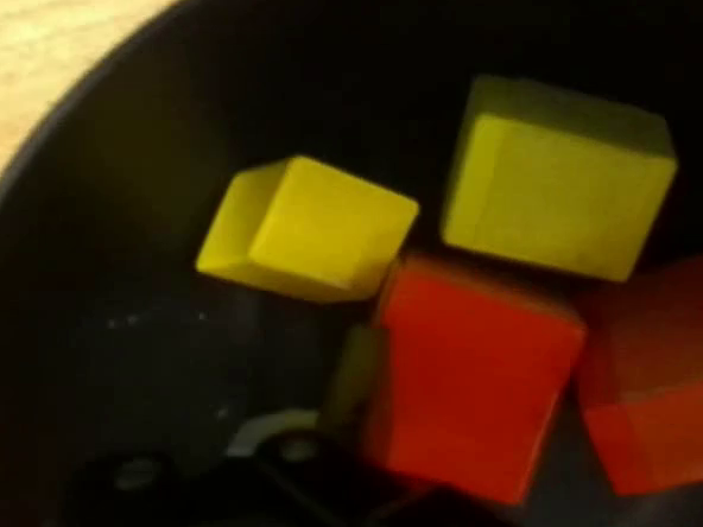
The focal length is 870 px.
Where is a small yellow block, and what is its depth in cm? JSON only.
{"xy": [309, 229], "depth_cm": 14.5}
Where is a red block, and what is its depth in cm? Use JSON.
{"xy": [698, 362], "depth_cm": 15.5}
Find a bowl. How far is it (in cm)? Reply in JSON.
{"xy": [102, 354], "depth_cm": 15.1}
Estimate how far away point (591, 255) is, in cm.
15.6
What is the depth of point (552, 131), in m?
0.14
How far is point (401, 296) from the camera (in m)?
0.15
